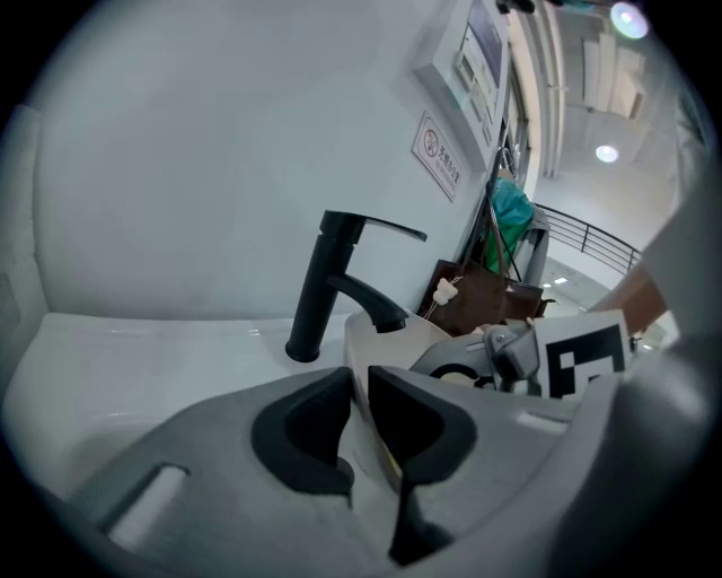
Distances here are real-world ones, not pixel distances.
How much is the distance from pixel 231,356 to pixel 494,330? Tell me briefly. Approximately 25.7 cm.
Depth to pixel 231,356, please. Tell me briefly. 15.6 cm from the camera.
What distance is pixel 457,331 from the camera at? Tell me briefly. The depth is 45.7 cm.
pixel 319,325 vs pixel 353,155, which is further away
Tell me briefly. It's pixel 353,155.
